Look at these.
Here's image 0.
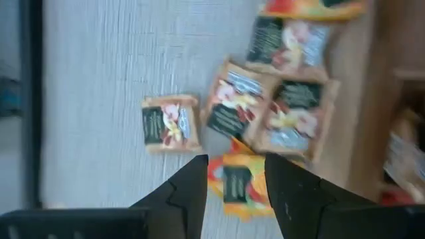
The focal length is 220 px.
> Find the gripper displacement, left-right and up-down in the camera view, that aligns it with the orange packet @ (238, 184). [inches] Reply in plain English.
Move 0.5 inches to the right and 2.9 inches down to align with the orange packet @ (238, 184).
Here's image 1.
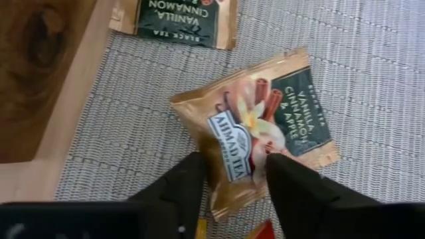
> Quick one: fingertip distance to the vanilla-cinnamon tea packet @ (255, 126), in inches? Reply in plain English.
Looks like 0.8 inches.
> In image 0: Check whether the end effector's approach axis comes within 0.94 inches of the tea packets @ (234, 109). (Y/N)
Y
